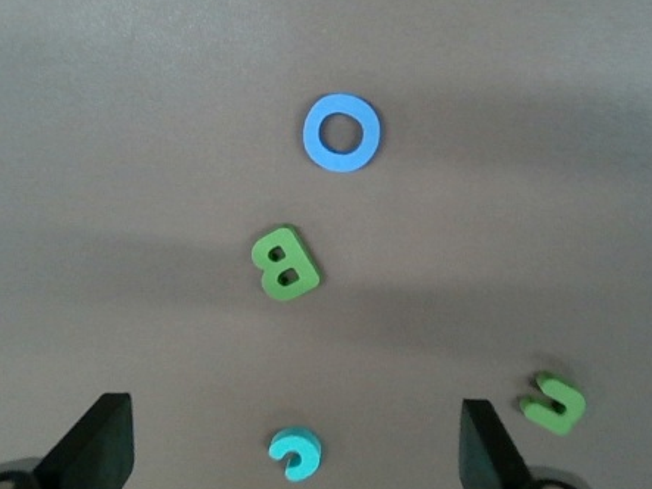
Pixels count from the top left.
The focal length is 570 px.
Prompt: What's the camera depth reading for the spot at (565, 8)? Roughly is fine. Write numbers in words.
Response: Twenty-two centimetres

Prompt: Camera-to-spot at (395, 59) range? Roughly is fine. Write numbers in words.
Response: Twenty-three centimetres

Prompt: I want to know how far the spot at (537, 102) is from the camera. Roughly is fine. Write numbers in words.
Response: Twenty-three centimetres

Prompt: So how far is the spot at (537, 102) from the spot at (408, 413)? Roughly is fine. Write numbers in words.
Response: Sixteen centimetres

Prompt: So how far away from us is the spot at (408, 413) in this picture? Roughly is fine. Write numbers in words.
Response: Twenty-eight centimetres

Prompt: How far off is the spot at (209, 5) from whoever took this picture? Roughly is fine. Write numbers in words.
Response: Twenty-three centimetres

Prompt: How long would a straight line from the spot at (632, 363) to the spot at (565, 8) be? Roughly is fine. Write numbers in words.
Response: Sixteen centimetres

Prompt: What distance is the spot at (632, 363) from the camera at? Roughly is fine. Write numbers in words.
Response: Twenty-seven centimetres

